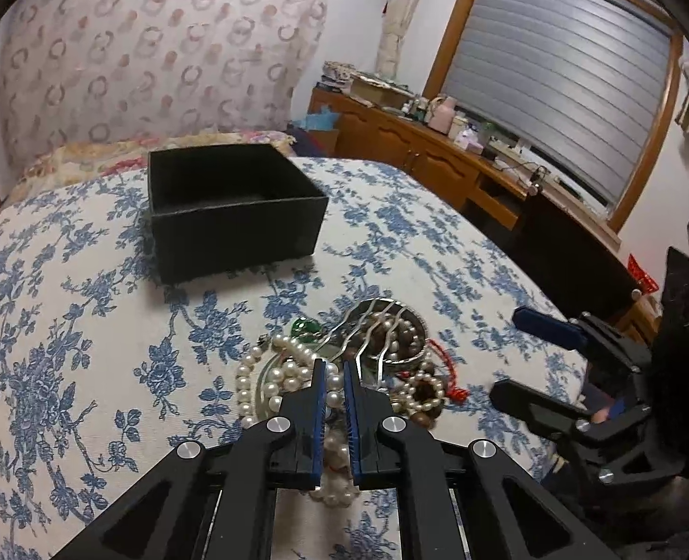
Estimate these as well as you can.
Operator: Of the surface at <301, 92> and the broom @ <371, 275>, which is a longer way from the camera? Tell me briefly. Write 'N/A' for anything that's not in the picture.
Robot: N/A
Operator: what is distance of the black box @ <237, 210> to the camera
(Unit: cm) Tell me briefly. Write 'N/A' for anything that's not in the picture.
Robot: Looking through the camera, the black box @ <237, 210> is about 17.3 cm away.
